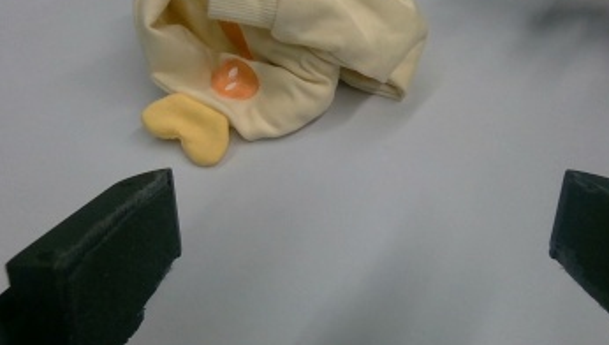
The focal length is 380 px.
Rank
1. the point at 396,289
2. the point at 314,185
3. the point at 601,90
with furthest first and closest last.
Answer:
the point at 601,90
the point at 314,185
the point at 396,289

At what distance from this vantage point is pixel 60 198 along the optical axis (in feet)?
0.623

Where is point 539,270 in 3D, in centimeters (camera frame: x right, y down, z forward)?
(11.2, 4.7, 17.6)

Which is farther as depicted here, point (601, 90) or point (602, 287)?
point (601, 90)

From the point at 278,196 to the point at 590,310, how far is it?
15.4 cm

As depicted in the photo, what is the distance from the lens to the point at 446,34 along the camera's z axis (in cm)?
29.9

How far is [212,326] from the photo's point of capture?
15.7cm

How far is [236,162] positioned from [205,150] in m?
0.018

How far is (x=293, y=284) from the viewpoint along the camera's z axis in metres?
0.168

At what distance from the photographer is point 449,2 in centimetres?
33.3

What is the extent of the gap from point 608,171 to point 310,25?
196 mm

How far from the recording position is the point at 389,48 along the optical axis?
0.205m

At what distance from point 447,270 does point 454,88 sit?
5.39 inches

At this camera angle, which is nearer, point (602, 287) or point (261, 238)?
point (602, 287)

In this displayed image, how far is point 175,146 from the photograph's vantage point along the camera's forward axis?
0.212 meters

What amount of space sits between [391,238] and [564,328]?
83mm

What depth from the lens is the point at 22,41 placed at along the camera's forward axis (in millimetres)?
264

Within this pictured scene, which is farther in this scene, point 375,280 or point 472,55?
point 472,55

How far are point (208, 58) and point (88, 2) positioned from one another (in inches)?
5.72

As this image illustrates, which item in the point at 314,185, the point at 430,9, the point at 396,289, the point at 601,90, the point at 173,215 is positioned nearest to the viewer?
the point at 173,215

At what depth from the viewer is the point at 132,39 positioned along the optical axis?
0.892ft

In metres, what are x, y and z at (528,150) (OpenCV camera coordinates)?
(0.137, -0.013, 0.224)

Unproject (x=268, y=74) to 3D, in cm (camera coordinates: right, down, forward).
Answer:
(-2.0, -5.5, 21.4)
